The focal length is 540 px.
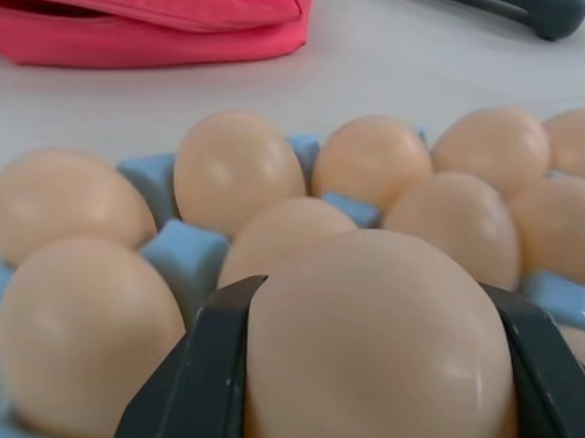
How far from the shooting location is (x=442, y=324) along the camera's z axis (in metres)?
0.065

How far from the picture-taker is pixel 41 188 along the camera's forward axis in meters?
0.138

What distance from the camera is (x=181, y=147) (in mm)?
163

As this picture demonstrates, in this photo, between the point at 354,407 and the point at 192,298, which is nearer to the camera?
the point at 354,407

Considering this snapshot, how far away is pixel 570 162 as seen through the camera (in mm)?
190

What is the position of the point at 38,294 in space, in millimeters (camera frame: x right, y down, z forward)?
(-51, 15, 109)

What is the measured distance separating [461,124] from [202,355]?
0.481ft

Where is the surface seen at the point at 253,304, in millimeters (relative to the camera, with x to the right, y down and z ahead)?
(-6, 13, 80)

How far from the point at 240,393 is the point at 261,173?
0.095 metres

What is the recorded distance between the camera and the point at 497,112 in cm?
18.5

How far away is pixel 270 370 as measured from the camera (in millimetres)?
65

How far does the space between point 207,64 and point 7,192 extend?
0.616 feet

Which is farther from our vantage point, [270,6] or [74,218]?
[270,6]

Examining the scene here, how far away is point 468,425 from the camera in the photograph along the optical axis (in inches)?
2.35

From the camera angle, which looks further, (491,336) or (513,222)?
(513,222)

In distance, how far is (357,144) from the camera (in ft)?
0.527

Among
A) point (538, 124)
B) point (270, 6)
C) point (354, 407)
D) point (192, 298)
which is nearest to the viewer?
point (354, 407)

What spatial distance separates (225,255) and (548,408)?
0.096 metres

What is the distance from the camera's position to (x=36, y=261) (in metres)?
0.115

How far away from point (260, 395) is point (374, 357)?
0.015 m

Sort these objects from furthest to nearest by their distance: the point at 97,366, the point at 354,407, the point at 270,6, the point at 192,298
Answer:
1. the point at 270,6
2. the point at 192,298
3. the point at 97,366
4. the point at 354,407

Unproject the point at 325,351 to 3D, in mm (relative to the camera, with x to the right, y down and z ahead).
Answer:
(4, 16, 64)

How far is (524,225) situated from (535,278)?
0.016 metres
